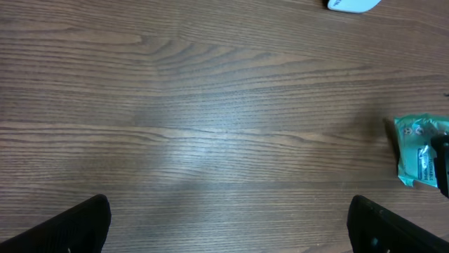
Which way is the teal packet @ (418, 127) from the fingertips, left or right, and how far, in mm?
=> 271 millimetres right
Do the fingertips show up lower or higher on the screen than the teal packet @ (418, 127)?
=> lower
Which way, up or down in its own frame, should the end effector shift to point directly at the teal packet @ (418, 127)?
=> down
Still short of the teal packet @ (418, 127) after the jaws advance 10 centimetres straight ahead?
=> yes
